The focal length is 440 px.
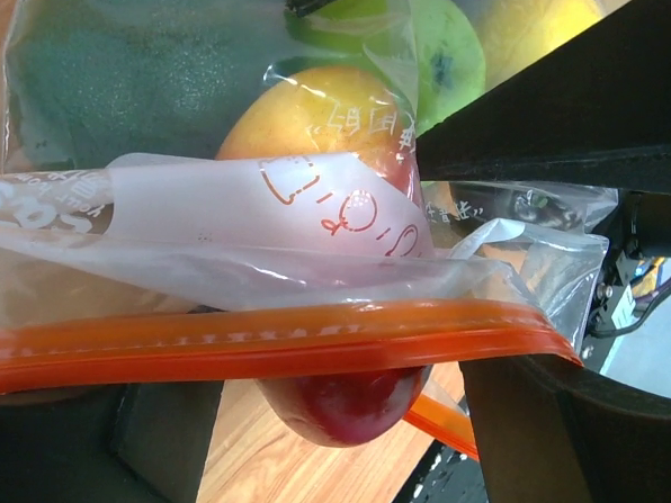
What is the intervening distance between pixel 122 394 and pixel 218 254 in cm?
3.0

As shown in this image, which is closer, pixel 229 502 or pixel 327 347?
pixel 327 347

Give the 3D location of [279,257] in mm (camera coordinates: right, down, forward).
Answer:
(-11, 1, 88)

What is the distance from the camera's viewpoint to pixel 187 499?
0.110m

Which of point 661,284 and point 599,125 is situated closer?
point 599,125

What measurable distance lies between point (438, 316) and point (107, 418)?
2.36 inches

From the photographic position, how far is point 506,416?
0.099m

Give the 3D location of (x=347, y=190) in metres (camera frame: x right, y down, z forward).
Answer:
(0.003, -0.013, 0.096)

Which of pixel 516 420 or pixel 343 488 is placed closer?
pixel 516 420

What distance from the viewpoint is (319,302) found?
83 millimetres

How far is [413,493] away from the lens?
0.814ft

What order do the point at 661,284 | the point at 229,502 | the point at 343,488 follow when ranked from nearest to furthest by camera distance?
1. the point at 229,502
2. the point at 343,488
3. the point at 661,284

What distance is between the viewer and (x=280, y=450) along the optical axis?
195mm

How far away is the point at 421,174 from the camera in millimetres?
123

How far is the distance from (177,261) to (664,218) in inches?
15.57

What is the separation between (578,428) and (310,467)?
0.162m

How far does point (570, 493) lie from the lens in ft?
0.233

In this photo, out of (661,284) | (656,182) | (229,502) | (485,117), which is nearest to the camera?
(656,182)

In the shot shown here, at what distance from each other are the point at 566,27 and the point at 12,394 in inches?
8.66

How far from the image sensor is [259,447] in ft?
0.620

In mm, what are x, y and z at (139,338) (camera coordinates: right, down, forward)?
(-33, 15, 75)

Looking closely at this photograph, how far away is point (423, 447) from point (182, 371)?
21.4cm

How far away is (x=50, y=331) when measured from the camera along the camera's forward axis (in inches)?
2.91
